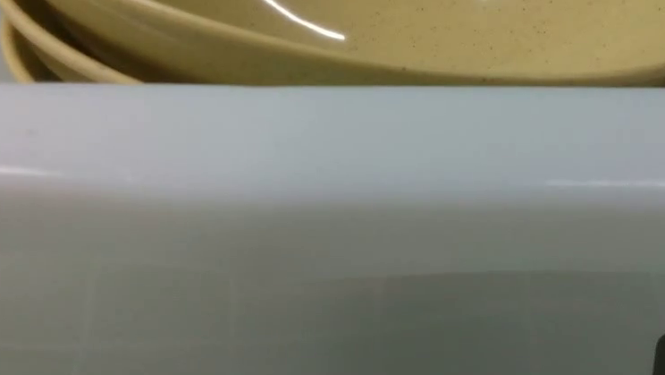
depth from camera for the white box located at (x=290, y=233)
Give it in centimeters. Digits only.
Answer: 11.7
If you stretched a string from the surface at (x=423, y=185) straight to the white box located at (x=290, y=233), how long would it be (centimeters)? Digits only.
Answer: 2.1
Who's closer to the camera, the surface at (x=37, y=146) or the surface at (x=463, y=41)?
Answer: surface at (x=37, y=146)
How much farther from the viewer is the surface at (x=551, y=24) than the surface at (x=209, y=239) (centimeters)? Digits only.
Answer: 16.7
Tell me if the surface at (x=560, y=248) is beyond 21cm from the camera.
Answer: No.
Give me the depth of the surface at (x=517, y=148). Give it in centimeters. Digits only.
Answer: 11.4
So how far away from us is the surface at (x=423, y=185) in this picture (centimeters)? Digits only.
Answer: 10.9
